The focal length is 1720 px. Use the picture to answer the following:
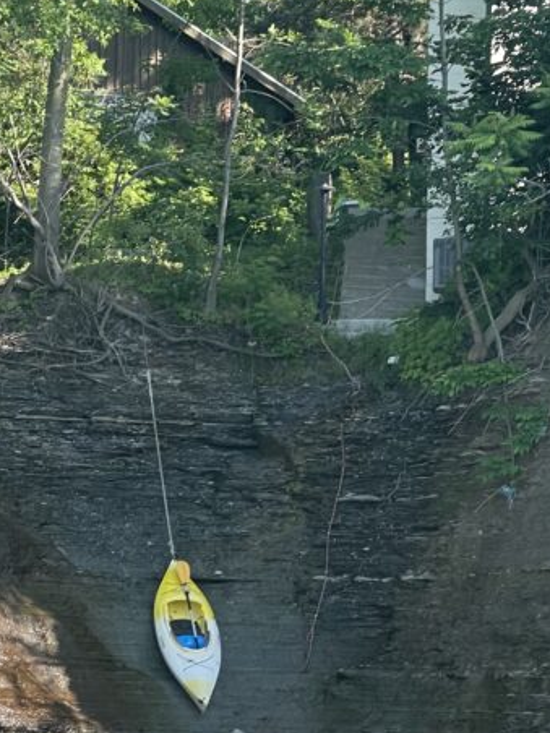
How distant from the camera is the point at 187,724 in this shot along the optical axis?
22492 millimetres

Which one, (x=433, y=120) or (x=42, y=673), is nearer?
(x=42, y=673)

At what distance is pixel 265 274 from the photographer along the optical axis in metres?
27.4

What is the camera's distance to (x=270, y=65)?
27625 millimetres

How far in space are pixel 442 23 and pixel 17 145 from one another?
7044mm

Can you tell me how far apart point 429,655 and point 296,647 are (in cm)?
198

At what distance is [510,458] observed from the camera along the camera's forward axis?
75.0 feet

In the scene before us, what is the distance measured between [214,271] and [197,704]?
7.40 meters

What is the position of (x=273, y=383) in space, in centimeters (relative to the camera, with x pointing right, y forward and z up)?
(-3, 2585, -26)

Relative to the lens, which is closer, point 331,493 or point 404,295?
point 331,493

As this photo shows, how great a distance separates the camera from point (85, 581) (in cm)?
2329

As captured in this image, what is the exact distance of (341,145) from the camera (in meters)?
27.5

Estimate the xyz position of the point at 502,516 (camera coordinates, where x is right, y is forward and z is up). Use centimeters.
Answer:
(297, 2271, -197)

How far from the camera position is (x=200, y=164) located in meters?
28.6

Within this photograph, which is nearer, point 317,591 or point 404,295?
point 317,591

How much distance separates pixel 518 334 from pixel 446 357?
1.05 m

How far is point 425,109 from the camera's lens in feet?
86.6

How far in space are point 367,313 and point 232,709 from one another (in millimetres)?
8565

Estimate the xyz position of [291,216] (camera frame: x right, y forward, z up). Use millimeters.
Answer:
(281, 30828, 2674)

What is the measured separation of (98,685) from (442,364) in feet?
22.2

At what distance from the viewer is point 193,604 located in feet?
75.6
